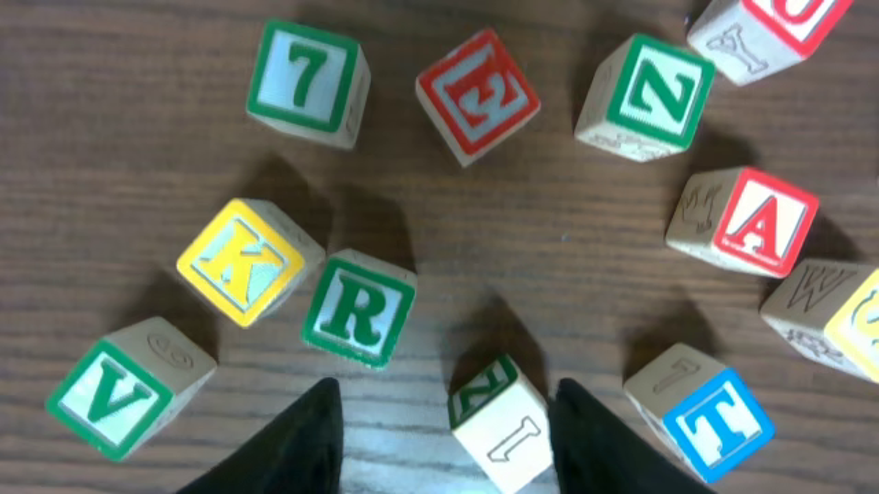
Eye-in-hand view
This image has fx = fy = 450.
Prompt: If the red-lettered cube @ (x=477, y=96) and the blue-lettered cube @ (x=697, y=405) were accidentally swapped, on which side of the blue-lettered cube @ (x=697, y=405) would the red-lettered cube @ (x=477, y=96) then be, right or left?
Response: Right

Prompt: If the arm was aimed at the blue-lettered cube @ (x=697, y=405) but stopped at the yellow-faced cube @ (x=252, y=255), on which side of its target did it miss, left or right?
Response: Left

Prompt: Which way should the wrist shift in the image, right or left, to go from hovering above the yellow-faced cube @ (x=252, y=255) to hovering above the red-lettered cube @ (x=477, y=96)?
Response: Right

